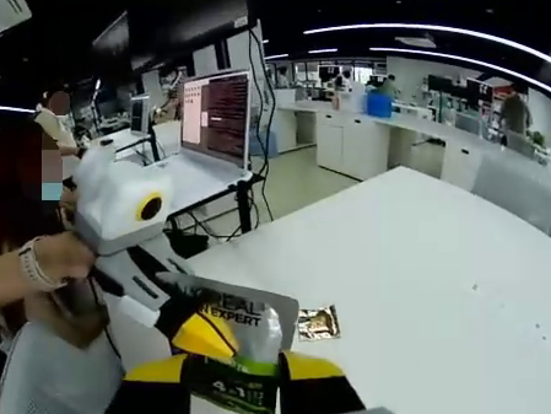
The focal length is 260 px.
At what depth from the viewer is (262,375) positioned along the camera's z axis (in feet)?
0.57

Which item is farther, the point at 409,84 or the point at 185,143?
the point at 409,84

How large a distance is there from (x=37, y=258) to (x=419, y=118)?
3600 mm

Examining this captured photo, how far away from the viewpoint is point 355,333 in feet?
1.12

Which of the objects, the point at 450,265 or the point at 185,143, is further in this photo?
the point at 185,143

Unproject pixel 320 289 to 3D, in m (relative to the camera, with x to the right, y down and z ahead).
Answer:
(0.082, 0.141, 0.433)

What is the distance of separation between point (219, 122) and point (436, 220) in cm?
63.1

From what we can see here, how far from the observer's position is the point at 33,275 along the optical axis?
0.532ft

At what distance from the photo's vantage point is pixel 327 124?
2868 millimetres

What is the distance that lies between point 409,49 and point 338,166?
148.86 inches

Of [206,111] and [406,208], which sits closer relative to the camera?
[206,111]

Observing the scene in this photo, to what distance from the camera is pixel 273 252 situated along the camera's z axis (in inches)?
20.98

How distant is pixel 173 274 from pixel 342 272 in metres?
0.36

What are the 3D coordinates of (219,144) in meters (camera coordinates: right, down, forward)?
(-0.133, -0.155, 0.607)

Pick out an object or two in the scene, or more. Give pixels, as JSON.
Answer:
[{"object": "table", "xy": [460, 302]}]

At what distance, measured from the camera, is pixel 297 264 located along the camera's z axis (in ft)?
1.63

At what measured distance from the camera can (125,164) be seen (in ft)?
0.58

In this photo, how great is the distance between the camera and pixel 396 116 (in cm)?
277.0
